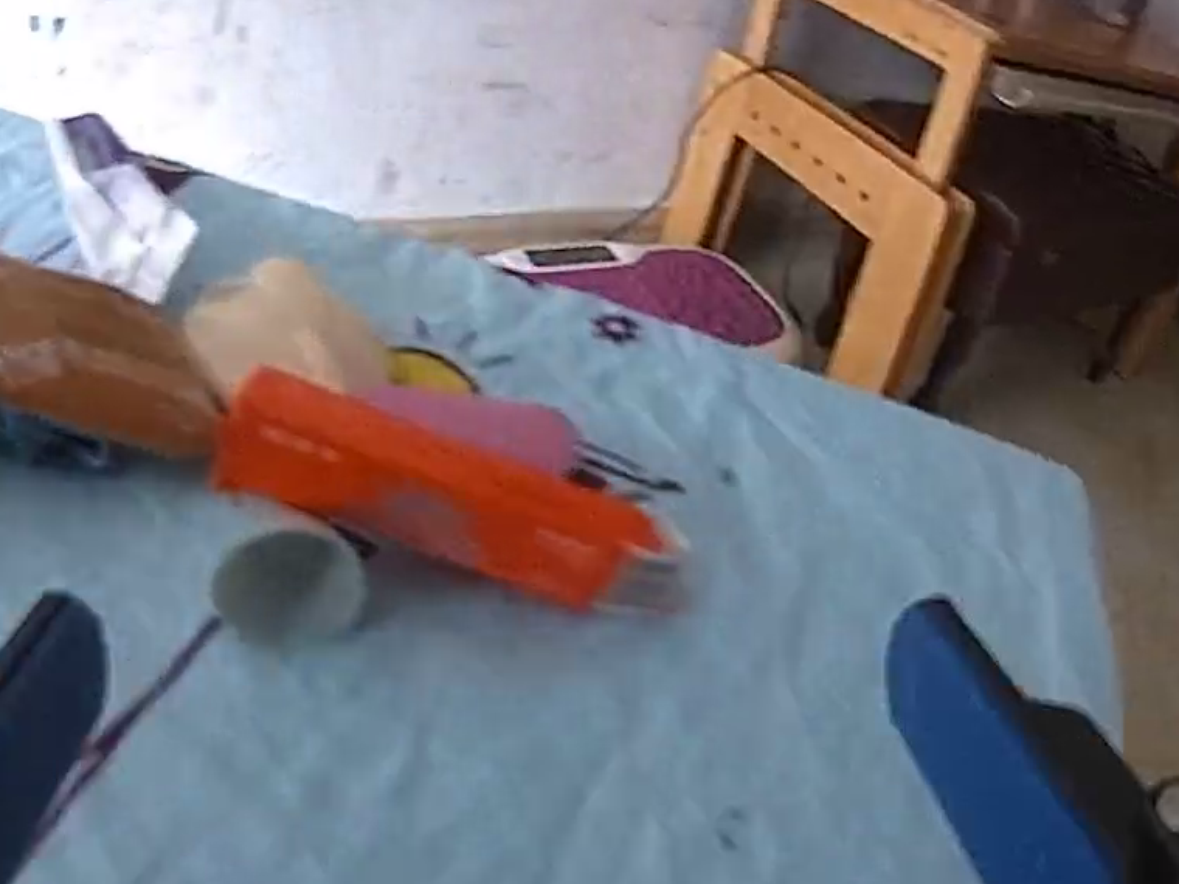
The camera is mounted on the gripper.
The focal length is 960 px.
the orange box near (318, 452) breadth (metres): 0.027
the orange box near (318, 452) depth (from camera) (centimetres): 20.4
